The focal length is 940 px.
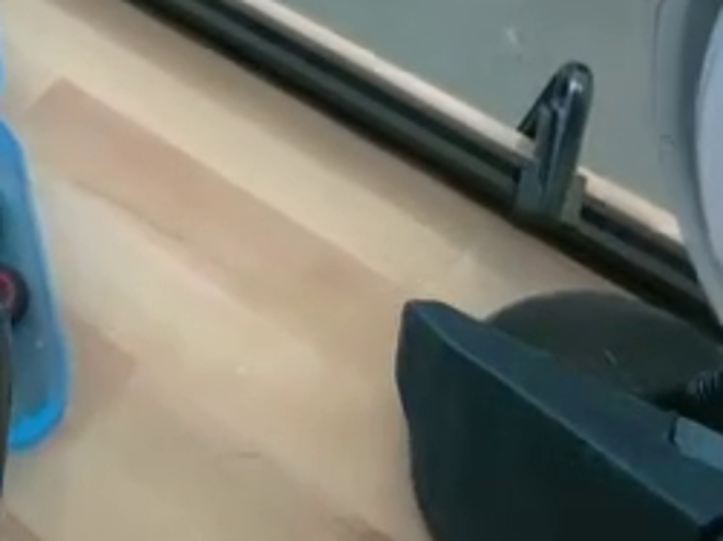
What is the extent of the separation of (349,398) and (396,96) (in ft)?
0.446

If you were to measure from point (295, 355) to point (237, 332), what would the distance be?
24 millimetres

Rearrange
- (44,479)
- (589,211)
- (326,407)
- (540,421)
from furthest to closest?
(589,211) > (326,407) > (44,479) > (540,421)

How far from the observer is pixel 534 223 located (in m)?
0.404

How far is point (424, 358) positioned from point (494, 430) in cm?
1.6

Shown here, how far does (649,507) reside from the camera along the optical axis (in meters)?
0.073

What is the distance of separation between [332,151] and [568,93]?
0.321 feet

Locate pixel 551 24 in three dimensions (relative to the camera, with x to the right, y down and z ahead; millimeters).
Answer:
(300, -403, 1608)

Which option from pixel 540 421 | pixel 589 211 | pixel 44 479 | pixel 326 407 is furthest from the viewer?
pixel 589 211

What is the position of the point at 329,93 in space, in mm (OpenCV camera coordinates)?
(-15, -78, 417)

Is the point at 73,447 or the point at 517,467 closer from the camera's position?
the point at 517,467

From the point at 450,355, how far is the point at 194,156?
0.323 metres

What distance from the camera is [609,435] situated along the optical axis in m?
0.080

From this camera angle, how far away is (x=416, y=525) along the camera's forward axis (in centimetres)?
35.9

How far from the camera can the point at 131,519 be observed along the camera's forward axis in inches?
13.30

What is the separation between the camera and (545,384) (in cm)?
9.0

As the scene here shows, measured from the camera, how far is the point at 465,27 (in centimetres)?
157.0

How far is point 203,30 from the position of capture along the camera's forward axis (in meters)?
0.428

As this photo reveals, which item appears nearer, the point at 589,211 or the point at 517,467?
the point at 517,467

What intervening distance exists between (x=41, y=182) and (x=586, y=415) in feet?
1.127

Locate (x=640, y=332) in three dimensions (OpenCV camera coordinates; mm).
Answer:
(98, 21, 375)

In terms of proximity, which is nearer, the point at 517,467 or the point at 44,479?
the point at 517,467

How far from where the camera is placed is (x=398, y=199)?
41.5 centimetres
